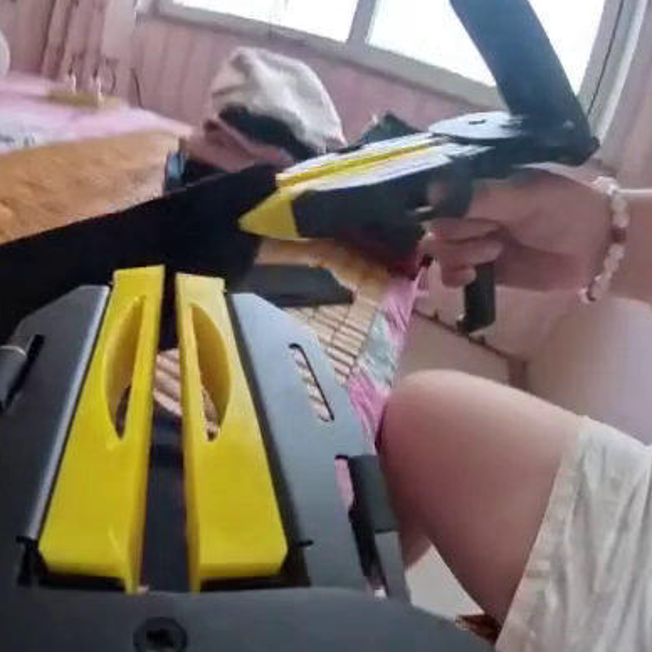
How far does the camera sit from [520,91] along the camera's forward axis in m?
0.235

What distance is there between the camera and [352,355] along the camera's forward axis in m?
0.619

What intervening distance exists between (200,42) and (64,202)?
4.897 feet

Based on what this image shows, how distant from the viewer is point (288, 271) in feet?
2.456

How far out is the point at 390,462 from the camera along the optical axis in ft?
1.853

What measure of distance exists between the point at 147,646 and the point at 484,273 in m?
0.278

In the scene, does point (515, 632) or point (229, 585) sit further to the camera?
point (515, 632)

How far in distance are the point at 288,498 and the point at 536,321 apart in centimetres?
201.2

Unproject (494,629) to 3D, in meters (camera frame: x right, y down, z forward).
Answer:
(0.167, 0.266, 0.379)

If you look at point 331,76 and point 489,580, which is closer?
point 489,580

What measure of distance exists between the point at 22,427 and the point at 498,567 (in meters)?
0.446

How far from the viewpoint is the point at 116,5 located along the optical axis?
1615 millimetres

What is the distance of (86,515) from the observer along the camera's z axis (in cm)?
6.1

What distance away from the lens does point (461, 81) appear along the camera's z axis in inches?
68.68

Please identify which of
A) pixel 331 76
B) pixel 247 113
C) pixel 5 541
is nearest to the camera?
pixel 5 541

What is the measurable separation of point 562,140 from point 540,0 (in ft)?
6.196

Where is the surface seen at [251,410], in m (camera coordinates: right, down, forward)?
(-0.013, 0.016, 0.086)

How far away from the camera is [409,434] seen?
1.793 feet

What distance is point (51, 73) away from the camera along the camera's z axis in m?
1.744

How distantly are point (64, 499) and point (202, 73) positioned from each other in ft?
7.028

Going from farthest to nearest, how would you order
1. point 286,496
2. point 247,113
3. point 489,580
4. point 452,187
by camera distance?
point 247,113 > point 489,580 > point 452,187 > point 286,496

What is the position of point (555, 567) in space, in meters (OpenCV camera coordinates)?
(0.194, 0.190, 0.346)
